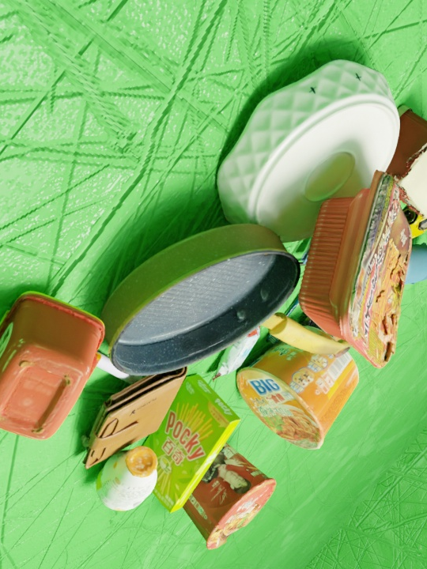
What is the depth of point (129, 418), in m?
0.774
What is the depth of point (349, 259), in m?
0.692
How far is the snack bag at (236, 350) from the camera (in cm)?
91.0
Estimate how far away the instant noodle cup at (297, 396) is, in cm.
101.0
